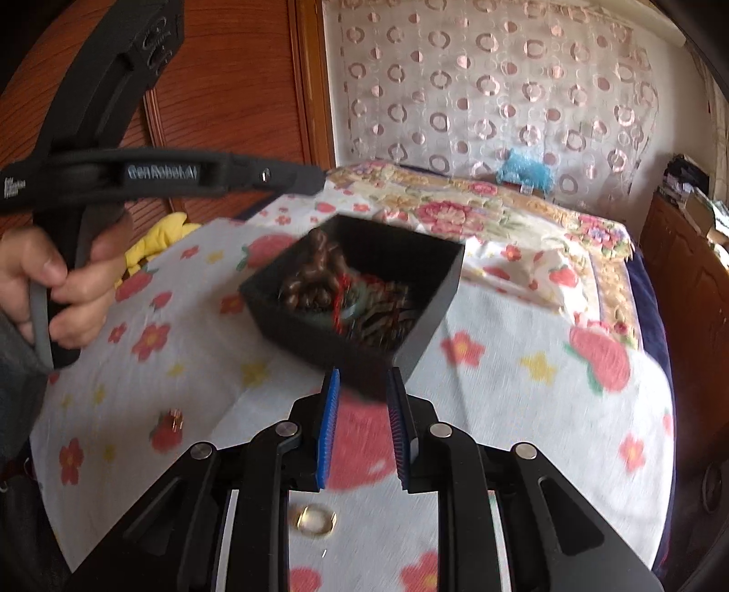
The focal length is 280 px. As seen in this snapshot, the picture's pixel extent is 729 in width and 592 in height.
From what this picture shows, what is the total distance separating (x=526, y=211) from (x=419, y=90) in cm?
122.8

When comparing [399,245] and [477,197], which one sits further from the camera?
[477,197]

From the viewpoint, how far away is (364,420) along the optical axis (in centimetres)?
17.1

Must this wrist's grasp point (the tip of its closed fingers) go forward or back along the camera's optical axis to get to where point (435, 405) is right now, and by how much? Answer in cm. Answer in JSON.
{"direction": "forward", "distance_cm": 4.5}

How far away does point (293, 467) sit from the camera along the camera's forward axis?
0.215 feet

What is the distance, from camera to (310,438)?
76mm

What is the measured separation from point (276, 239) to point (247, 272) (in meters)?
0.072

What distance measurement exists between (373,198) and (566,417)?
1059 millimetres

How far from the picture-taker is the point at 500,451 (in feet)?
0.227

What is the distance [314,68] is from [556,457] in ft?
7.667

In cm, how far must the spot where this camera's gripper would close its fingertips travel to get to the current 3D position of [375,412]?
5.6

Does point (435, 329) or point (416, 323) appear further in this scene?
point (435, 329)

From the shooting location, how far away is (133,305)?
10.90 inches

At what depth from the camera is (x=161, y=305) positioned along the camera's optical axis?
0.889ft

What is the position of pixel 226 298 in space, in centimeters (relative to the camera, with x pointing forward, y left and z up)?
(27.0, 14.3, 0.9)

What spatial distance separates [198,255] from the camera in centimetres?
34.3

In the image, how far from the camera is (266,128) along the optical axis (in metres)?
0.931

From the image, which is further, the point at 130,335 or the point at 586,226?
the point at 586,226

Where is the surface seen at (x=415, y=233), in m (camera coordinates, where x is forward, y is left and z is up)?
(0.226, -0.044, 0.061)

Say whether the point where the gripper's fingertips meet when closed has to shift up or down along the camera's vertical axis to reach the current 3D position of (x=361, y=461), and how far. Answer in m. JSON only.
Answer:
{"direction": "down", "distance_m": 0.056}

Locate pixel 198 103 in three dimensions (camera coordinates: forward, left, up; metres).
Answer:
(0.628, 0.550, 0.682)

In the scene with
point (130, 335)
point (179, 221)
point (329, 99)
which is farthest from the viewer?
point (329, 99)

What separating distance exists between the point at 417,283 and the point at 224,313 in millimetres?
187

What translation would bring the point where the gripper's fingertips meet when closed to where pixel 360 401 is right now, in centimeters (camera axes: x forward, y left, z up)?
(5.2, 0.3, -2.7)

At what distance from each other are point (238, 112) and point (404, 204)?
0.750m

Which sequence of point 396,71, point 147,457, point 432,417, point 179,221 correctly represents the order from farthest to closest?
point 396,71 → point 179,221 → point 147,457 → point 432,417

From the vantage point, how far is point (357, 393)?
18.6 cm
